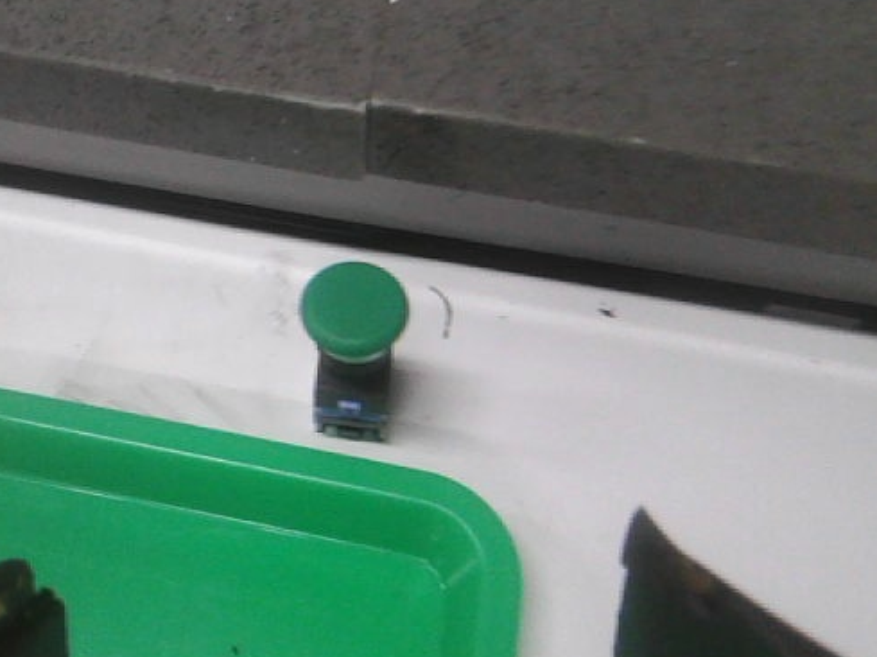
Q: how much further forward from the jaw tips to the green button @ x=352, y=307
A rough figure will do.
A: Around 8 in to go.
